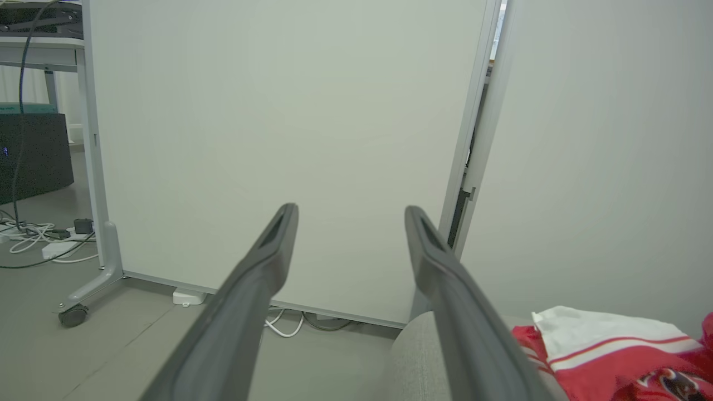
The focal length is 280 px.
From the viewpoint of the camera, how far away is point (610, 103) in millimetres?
552

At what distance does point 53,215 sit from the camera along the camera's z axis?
1.366 m

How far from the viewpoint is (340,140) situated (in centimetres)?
66.2

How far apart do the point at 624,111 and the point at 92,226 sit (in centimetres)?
186.3

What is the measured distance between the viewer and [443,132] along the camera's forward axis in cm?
62.7

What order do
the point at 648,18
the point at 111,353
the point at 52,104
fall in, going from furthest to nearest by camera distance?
the point at 52,104 > the point at 111,353 > the point at 648,18

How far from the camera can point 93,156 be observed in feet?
2.495

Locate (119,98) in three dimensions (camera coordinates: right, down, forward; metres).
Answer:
(-0.624, -0.270, 0.700)

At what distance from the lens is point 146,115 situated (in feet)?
2.311

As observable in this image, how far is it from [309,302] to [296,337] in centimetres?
10.9

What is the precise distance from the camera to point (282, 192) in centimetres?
71.8

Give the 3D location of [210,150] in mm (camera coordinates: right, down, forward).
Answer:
(-375, -128, 709)

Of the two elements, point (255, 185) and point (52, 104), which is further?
point (52, 104)

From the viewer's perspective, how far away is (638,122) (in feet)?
1.815

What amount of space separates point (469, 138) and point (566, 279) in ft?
1.463

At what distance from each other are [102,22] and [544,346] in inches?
43.04

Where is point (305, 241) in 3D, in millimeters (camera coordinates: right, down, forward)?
(-134, 117, 748)

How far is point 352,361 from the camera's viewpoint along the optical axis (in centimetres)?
73.8

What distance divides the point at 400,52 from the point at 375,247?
473 mm

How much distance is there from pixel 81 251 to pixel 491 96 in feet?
5.034

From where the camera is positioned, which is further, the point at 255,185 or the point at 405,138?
the point at 255,185

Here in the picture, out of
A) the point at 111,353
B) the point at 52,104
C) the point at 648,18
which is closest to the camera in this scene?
the point at 648,18

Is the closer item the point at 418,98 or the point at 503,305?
the point at 418,98
